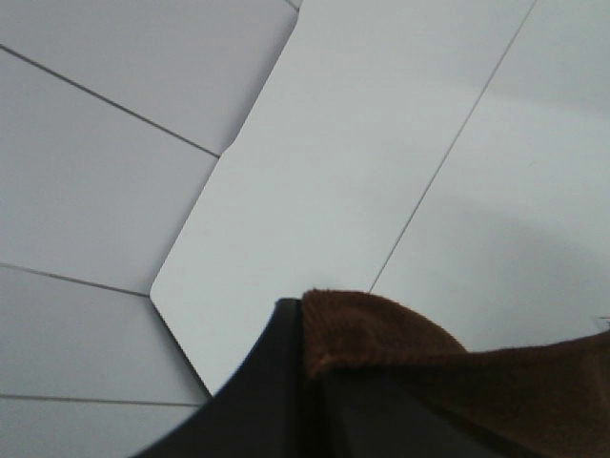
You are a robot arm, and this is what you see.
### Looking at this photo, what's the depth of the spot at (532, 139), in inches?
Roughly 25.1 in.

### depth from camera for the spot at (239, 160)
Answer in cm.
Roughly 110.3 cm.

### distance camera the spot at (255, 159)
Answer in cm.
Roughly 106.0 cm.

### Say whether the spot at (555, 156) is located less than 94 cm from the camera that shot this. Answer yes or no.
Yes.

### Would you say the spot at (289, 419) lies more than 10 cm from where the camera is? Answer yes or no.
No.

